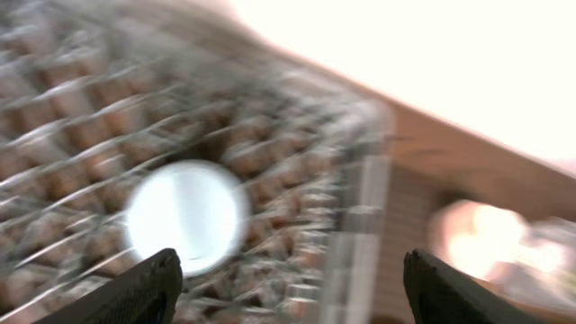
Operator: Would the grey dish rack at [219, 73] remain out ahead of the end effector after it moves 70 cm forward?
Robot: No
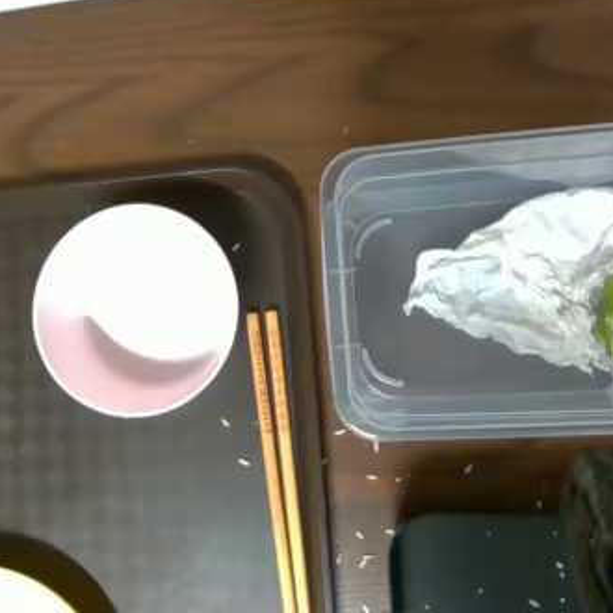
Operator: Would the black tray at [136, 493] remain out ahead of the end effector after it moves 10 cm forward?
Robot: Yes
